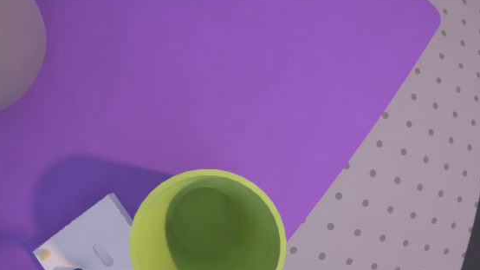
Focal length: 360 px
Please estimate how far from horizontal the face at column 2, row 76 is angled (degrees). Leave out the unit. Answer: 85
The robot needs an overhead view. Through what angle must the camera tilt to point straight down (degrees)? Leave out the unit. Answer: 8
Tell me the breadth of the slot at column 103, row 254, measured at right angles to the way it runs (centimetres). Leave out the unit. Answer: 0.8
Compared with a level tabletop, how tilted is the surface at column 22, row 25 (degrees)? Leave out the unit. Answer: 86
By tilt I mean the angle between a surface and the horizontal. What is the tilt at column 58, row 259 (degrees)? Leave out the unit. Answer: 0
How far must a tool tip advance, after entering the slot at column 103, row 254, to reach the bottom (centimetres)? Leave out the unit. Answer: 0.4
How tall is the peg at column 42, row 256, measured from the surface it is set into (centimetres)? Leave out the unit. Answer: 1.1
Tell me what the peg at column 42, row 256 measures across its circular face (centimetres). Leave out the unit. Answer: 0.6
